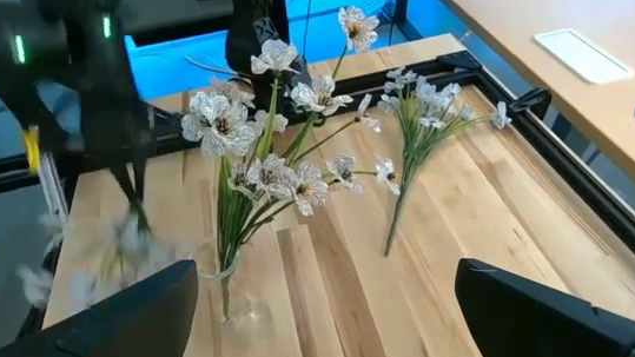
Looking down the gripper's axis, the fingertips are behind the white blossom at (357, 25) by 16 centimeters.
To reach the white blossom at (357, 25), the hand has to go right.
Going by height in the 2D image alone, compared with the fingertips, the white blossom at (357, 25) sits higher.
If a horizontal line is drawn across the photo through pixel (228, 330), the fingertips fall above it.
